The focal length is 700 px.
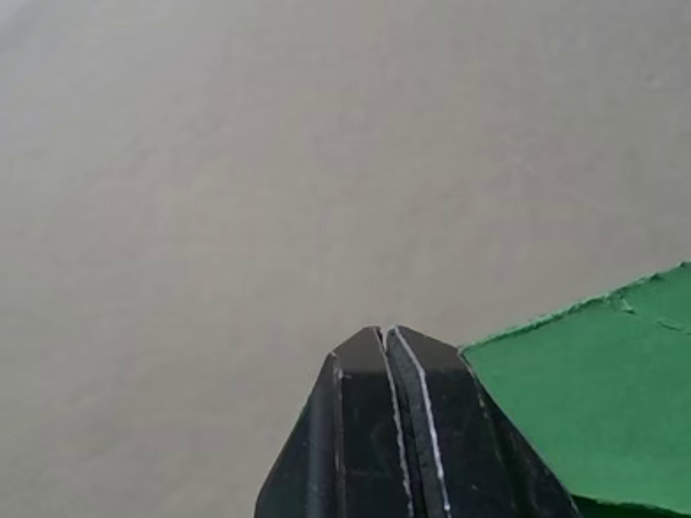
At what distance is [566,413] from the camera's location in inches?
3.75

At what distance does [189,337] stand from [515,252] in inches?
2.07

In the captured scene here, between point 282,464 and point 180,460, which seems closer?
point 282,464

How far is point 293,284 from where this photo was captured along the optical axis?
0.11 m

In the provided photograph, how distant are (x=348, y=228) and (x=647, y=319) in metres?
0.05

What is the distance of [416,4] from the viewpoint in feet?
0.46

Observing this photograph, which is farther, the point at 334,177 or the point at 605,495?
the point at 334,177

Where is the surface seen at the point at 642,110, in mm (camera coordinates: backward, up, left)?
(-127, 27, -53)

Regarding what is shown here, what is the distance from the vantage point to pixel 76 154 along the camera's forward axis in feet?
0.40

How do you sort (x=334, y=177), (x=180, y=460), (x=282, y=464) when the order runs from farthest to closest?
1. (x=334, y=177)
2. (x=180, y=460)
3. (x=282, y=464)

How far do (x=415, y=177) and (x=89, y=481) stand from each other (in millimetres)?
70

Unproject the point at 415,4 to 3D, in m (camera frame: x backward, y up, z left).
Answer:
(-0.141, 0.050, -0.014)

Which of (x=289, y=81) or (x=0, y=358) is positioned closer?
(x=0, y=358)

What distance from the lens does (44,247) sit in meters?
0.11

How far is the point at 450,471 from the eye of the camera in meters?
0.06

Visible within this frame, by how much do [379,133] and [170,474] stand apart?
0.07 m

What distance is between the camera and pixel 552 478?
0.217 ft

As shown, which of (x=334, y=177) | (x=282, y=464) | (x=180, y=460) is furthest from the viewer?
(x=334, y=177)

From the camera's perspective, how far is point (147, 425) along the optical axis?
9.6 centimetres

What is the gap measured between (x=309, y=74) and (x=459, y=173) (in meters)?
0.03

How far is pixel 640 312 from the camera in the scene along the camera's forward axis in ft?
0.34

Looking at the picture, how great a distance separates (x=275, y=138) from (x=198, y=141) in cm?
1.4

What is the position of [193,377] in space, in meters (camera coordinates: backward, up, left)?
(-0.100, -0.017, 0.022)
